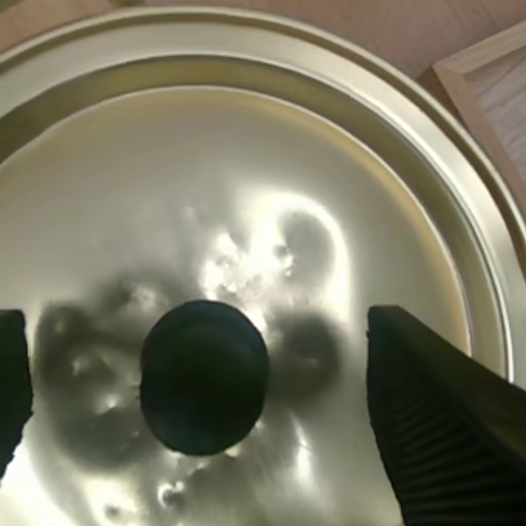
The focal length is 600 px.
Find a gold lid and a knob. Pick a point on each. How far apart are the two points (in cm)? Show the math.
Gold lid: pixel (221, 185), depth ~ 14.7 cm
Knob: pixel (205, 377), depth ~ 12.1 cm
Difference across the image ~ 3.9 cm
Depth difference = 14.7 - 12.1 = 2.6 cm
Straight-line distance = sqrt(difference across the image**2 + depth difference**2) = sqrt(3.9**2 + 2.6**2) = 4.7 cm
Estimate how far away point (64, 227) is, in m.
0.144
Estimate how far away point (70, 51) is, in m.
0.142
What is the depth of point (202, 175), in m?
0.147
